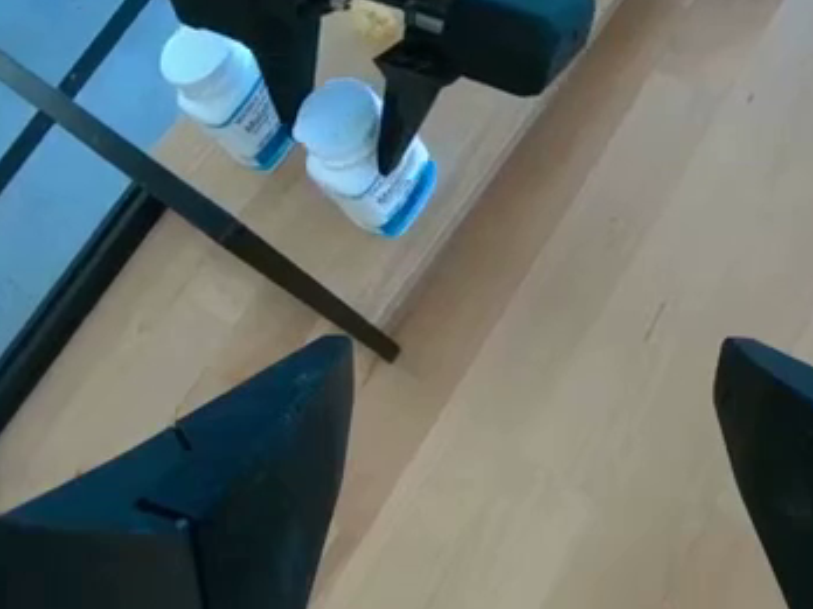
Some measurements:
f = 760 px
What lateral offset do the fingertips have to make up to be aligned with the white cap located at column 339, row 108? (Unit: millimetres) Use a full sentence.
Relative to the jaws, the side-to-side position of the white cap located at column 339, row 108 is 67 millimetres left.

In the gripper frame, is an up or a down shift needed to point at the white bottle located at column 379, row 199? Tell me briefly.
You'd move down.

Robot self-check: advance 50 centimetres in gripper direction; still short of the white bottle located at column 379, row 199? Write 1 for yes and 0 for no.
0

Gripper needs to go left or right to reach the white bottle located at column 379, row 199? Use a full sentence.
The white bottle located at column 379, row 199 is positioned to the gripper's left.

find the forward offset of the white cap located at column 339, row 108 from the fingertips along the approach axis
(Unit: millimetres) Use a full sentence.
Projected onto the approach axis, the distance from the fingertips to the white cap located at column 339, row 108 comes to 251 millimetres.

